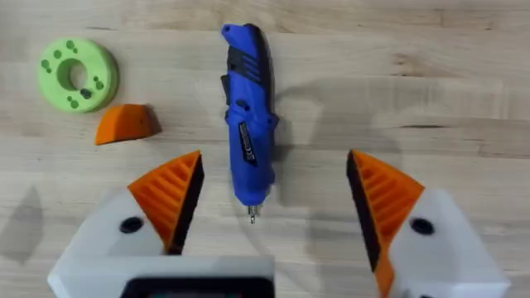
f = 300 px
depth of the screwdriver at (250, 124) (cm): 32.9
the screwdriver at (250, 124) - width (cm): 6.0
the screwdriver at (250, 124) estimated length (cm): 20.2
